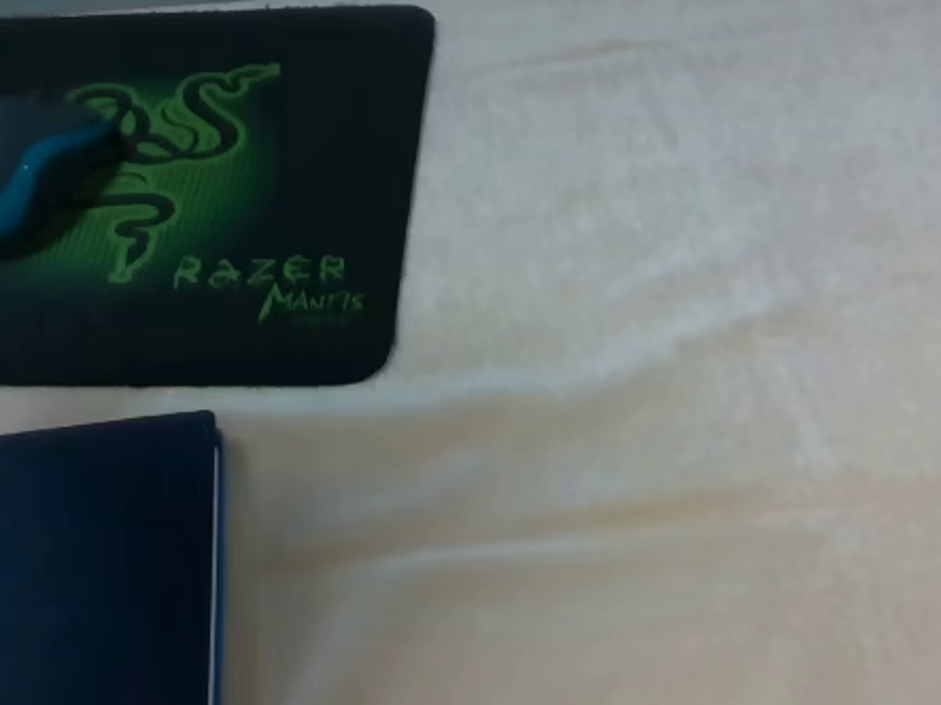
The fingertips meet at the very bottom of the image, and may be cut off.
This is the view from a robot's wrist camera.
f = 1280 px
The fingertips would draw level with the navy notebook at (69,542) after a forward move of 278 millimeters.
The arm's lateral step to align the jaws with the navy notebook at (69,542) is 120 millimeters to the left.
